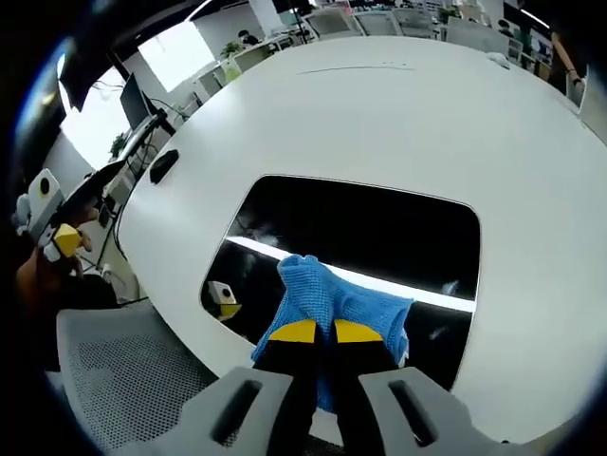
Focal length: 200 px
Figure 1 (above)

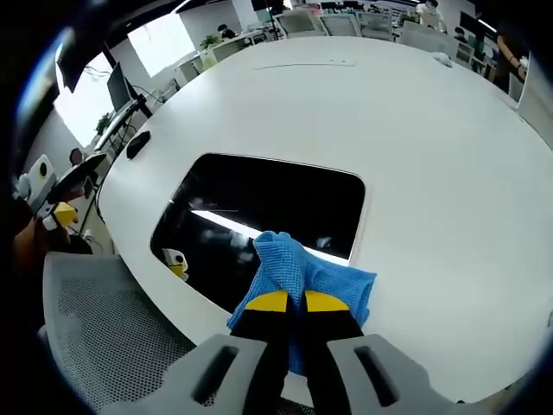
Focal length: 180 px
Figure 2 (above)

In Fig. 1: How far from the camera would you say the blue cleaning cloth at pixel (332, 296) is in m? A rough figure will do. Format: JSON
{"answer_m": 0.11}

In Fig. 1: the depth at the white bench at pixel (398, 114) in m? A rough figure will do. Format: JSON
{"answer_m": 0.22}

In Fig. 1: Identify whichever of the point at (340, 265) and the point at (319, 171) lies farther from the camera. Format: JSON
{"answer": "point at (319, 171)"}

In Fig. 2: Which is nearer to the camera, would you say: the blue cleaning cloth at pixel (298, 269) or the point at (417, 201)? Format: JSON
{"answer": "blue cleaning cloth at pixel (298, 269)"}

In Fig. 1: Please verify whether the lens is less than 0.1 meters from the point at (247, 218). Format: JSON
{"answer": false}

